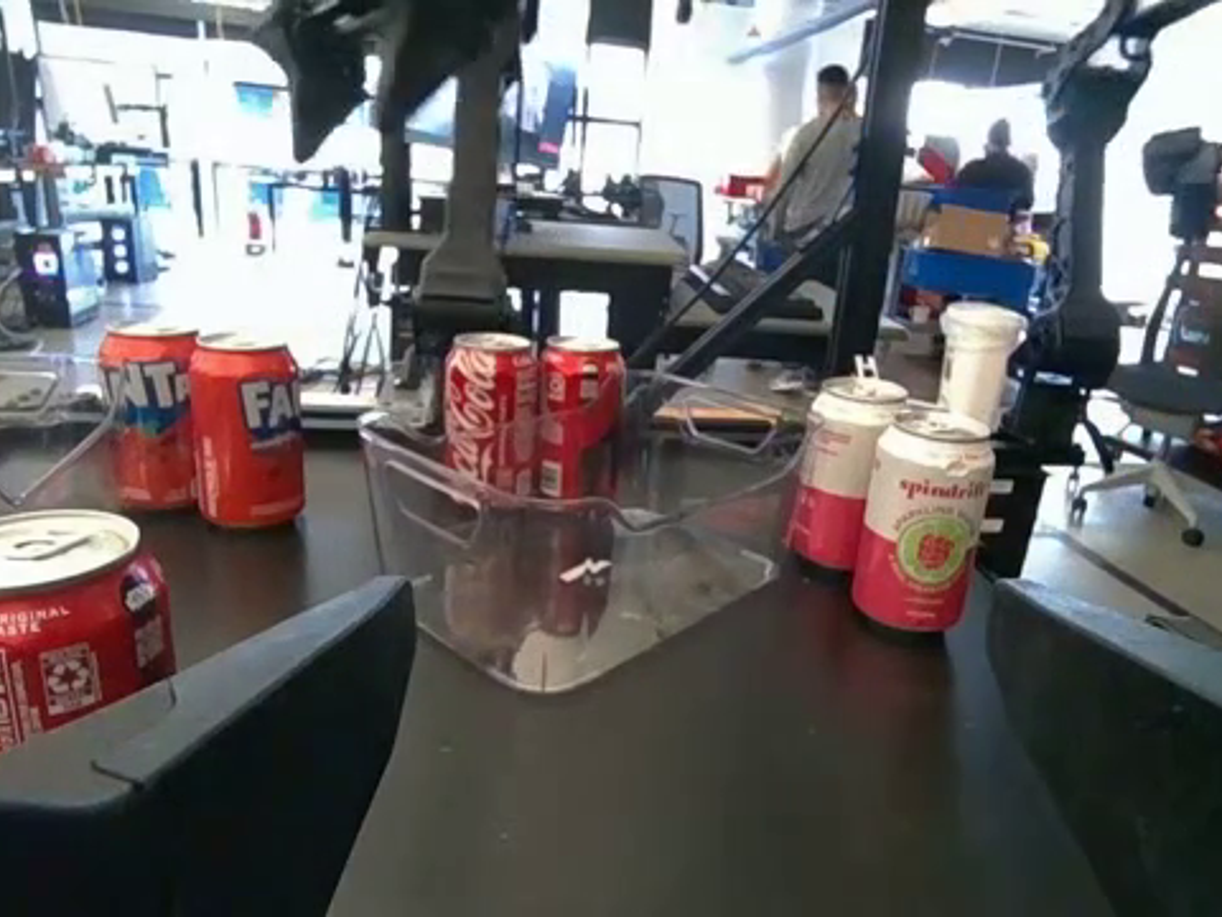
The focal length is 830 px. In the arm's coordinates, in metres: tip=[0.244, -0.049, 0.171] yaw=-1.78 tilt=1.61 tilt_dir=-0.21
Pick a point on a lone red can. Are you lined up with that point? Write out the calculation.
Lone red can: pixel (31, 635)
Spot straight below the gripper: below the picture
Gap right in the picture ≈ -0.175 m
Gap up in the picture ≈ 0.100 m
Picture right, in the arm's axes = (cos(yaw), sin(yaw)) = (cos(-1.78), sin(-1.78)) = (-0.208, -0.978)
Picture up, in the arm's axes = (-sin(yaw), cos(yaw)) = (0.978, -0.208)
Move = gap right × picture right + gap up × picture up = -0.175 × (-0.208, -0.978) + 0.100 × (0.978, -0.208) = (0.134, 0.150) m
New position = tip + move = (0.244, -0.049) + (0.134, 0.150) = (0.378, 0.101) m
Distance to move = √(0.134² + 0.150²) = 0.201 m
Lined up (within 0.02 m)? 0.201 ≥ 0.02, so no
